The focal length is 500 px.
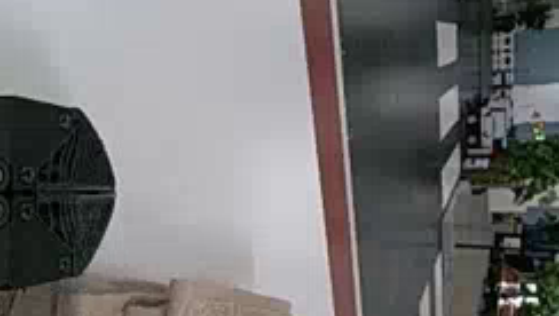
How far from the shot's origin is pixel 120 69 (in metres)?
0.26

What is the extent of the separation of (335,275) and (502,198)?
22.982ft

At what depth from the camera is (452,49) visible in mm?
7529

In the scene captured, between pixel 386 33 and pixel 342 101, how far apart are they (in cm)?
128.1

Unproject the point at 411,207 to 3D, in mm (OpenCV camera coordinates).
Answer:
(1314, 496, 4923)

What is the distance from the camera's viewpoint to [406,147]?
15.526ft

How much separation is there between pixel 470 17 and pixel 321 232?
9.91 m

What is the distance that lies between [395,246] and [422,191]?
1302 mm

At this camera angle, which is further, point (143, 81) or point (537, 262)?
point (537, 262)

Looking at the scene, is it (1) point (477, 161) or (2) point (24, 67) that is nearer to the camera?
(2) point (24, 67)

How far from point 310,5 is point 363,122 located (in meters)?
1.08

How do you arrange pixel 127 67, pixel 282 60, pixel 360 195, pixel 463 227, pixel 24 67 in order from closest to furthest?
pixel 24 67 < pixel 127 67 < pixel 282 60 < pixel 360 195 < pixel 463 227

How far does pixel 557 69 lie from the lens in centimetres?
1304.0

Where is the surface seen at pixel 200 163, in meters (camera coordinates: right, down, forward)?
(-0.051, 0.004, 0.321)

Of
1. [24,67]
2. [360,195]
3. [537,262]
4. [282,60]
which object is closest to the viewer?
[24,67]

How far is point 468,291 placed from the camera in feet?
28.25

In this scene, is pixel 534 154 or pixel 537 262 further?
pixel 537 262

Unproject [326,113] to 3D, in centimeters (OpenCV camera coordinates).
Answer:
(26.3, -24.5, 280.1)

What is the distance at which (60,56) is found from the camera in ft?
0.76

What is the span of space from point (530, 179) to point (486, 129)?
127.5 centimetres

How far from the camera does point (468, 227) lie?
788.2 centimetres

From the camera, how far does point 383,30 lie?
399.4 cm

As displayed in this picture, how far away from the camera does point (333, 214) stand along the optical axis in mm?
2878
